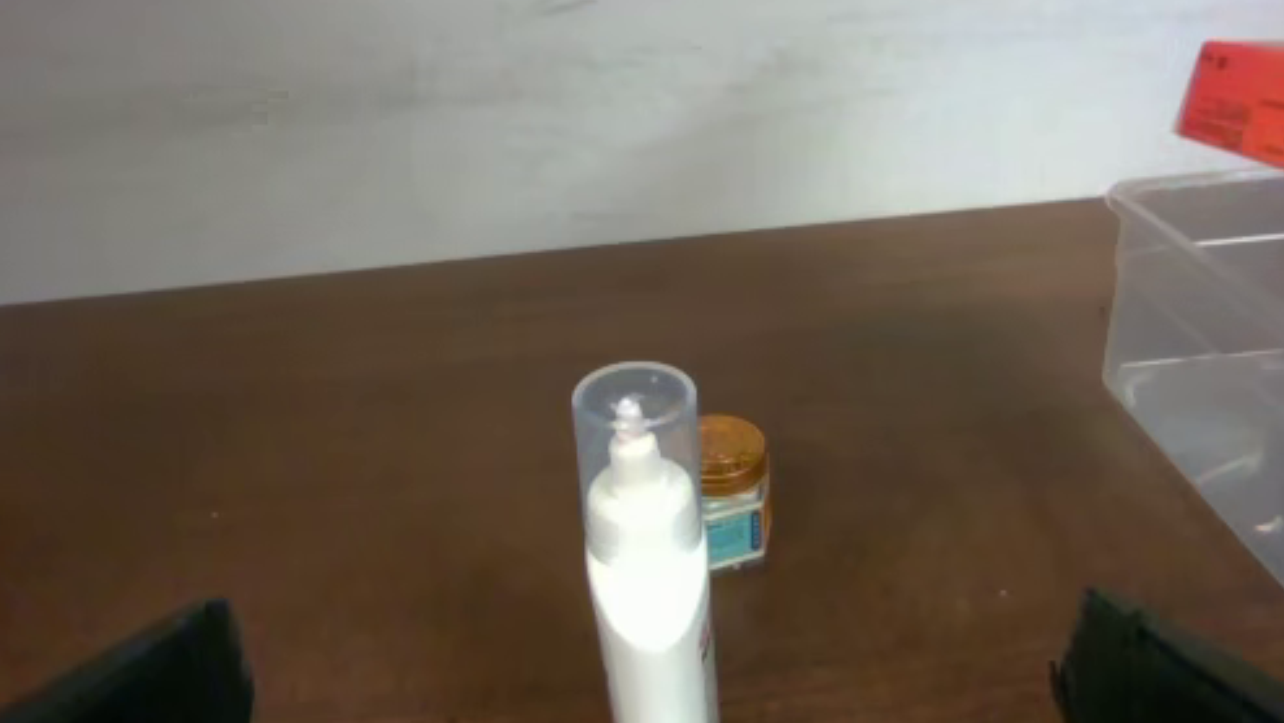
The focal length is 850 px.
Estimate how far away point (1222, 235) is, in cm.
39.4
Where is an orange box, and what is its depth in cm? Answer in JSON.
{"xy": [1259, 105], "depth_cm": 30.0}
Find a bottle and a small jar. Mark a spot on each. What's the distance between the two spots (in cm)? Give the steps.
Bottle: at (635, 399), depth ≈ 19.2 cm
Small jar: at (731, 440), depth ≈ 31.7 cm
Offset across the image ≈ 4.0 cm
Depth offset = 31.7 - 19.2 = 12.5 cm
Straight-line distance = sqrt(offset across the image^2 + depth offset^2) = sqrt(4.0^2 + 12.5^2) = 13.1 cm
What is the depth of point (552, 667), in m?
0.303
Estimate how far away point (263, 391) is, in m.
0.493
